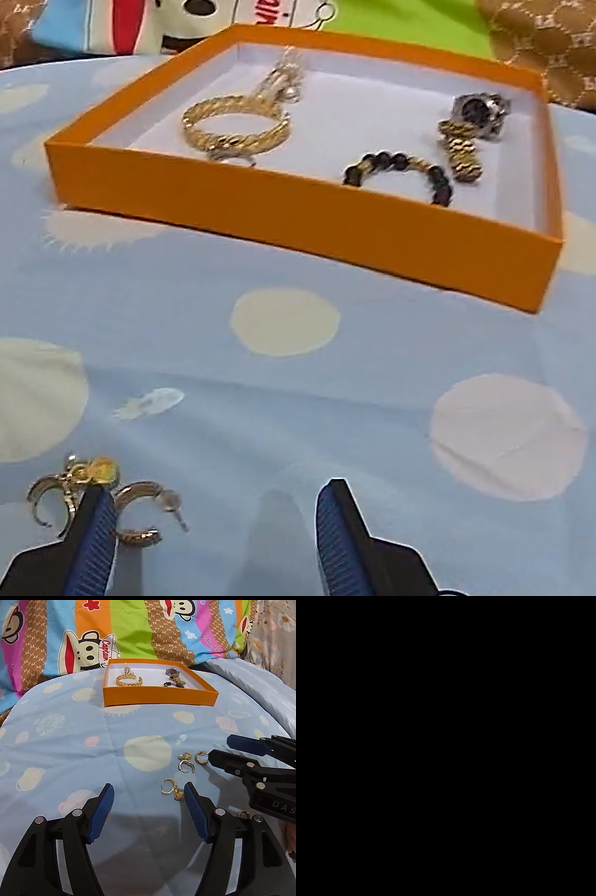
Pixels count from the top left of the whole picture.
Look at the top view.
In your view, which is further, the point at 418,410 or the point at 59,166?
the point at 59,166

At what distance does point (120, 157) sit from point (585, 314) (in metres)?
0.186

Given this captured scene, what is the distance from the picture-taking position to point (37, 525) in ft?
0.431

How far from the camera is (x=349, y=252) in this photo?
0.210 m

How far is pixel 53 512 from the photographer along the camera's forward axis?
0.135 metres

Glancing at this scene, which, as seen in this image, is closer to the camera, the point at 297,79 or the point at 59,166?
the point at 59,166

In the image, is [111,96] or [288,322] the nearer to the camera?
[288,322]

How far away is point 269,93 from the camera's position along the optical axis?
0.327 metres

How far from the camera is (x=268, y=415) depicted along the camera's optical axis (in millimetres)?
161

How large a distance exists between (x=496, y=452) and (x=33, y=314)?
0.161 m

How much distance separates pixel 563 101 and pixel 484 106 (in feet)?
0.575

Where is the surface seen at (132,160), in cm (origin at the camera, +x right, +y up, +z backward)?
(-6.3, 5.5, -21.7)

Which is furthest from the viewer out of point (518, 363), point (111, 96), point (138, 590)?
point (111, 96)

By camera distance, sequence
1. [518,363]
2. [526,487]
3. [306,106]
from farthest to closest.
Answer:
[306,106] > [518,363] > [526,487]

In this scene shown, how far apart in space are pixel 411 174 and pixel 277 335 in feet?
0.408

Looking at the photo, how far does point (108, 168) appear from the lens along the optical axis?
0.222 m

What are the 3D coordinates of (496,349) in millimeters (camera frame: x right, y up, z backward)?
(66, -16, -182)

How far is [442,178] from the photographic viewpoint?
0.255 m

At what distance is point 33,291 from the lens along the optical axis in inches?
7.98

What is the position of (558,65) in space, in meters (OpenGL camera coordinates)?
(0.217, 0.192, -0.416)

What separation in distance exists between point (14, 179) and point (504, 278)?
0.236 meters

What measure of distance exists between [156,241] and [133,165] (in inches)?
1.27

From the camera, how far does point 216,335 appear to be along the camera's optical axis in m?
0.184
